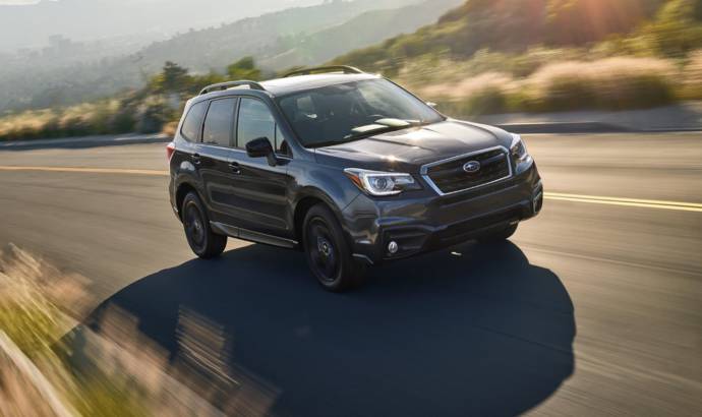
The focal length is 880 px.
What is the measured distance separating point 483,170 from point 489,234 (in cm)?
49

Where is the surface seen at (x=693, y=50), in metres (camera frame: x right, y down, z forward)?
(7.08, -3.27, 18.12)

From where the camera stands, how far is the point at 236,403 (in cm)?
520

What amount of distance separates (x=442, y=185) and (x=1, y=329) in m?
3.25

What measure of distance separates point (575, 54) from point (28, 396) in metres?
19.8

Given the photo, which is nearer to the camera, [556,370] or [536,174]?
[556,370]

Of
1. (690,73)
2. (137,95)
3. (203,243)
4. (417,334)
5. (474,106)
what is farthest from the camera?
(137,95)

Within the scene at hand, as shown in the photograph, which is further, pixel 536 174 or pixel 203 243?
pixel 203 243

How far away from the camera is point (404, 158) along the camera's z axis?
6.43 metres

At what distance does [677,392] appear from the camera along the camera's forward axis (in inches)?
176

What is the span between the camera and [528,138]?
15008 millimetres

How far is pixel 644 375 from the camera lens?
15.6ft

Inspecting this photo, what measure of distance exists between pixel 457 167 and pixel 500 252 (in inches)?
56.1

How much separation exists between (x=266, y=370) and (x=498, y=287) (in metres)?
1.95

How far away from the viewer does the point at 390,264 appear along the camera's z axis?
766 centimetres

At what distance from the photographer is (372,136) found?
23.3 ft

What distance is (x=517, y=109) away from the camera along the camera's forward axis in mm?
17875

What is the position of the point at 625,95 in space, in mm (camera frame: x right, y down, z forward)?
(4865, -2013, 15555)

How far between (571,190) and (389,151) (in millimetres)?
3956

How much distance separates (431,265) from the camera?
7.44m

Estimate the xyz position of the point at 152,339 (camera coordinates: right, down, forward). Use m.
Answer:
(-1.54, 1.01, 6.79)

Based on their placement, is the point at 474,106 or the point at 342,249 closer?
the point at 342,249

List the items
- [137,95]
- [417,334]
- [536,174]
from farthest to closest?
[137,95]
[536,174]
[417,334]
